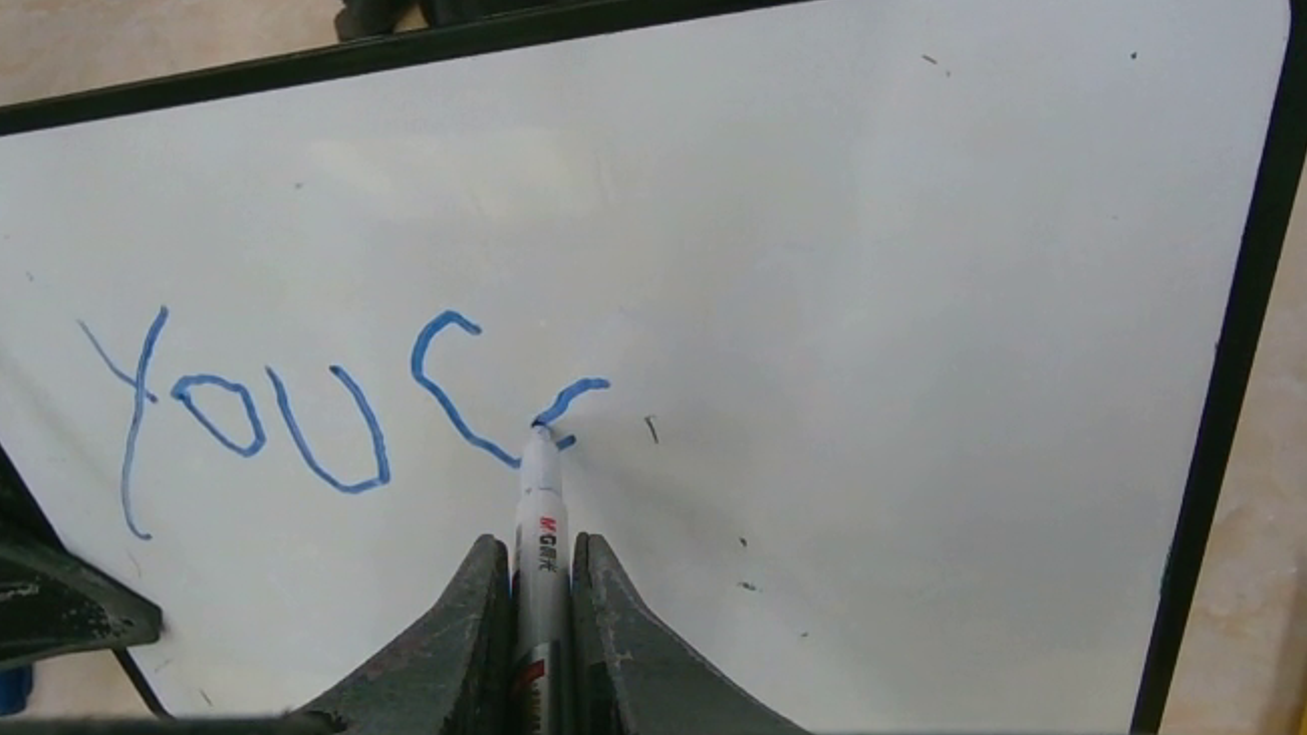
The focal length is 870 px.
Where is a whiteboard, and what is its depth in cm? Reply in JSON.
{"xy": [852, 217], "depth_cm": 15.2}
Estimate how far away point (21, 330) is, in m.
0.214
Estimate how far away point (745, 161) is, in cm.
15.1
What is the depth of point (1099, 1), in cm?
12.6
